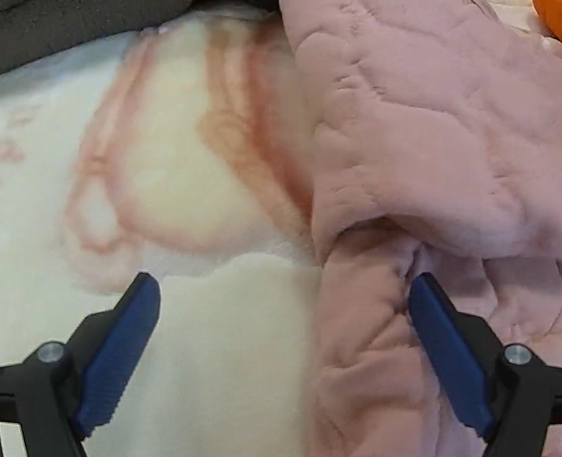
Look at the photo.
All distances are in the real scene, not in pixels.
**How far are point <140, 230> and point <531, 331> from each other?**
17 centimeters

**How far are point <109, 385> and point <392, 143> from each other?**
12 centimeters

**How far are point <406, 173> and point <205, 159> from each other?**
10 centimeters

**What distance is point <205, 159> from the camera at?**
18 centimeters

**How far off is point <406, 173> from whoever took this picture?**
12 centimeters

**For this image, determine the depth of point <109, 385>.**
8 centimeters

